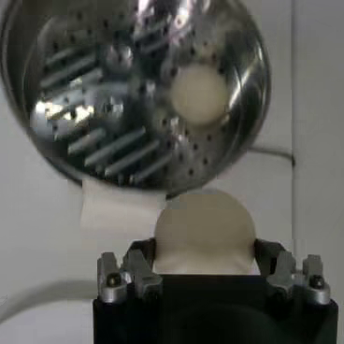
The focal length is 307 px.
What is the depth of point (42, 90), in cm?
36.9
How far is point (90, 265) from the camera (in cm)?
47.9
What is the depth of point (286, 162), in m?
0.598
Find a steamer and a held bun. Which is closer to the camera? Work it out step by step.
Steamer: pixel (132, 85), depth ≈ 39.8 cm
Held bun: pixel (204, 231), depth ≈ 22.1 cm
Depths: 22.1 < 39.8
Answer: held bun
